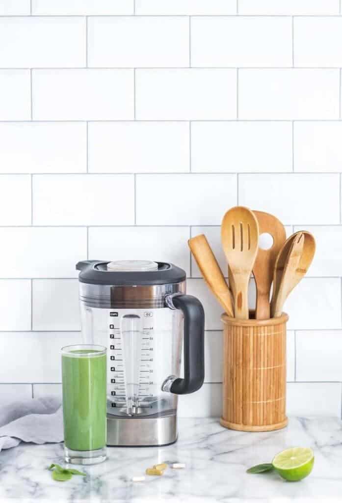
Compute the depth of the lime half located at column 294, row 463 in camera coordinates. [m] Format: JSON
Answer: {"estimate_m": 1.226}
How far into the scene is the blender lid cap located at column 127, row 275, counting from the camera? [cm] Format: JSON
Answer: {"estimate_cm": 131.6}
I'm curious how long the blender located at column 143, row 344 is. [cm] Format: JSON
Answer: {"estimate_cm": 25.2}
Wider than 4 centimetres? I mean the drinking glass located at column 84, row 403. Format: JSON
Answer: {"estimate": true}
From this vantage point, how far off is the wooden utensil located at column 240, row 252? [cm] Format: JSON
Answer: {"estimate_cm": 139.7}
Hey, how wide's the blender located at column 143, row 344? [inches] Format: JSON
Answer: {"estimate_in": 6.3}
